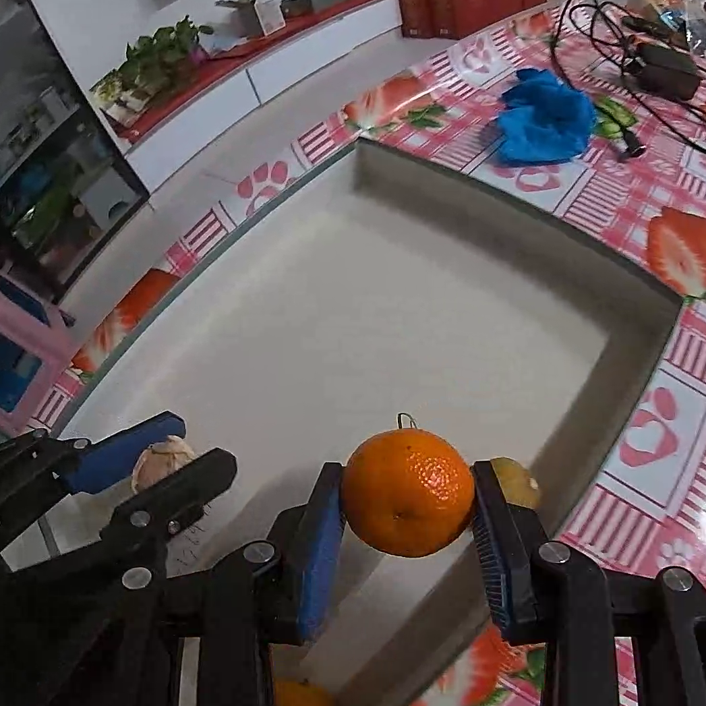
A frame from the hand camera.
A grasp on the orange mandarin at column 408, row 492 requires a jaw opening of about 3.5 cm.
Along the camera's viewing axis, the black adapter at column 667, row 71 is 26.4 cm out.
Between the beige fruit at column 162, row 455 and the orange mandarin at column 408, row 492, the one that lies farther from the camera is the beige fruit.
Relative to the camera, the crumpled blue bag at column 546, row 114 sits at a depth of 26.0 cm.
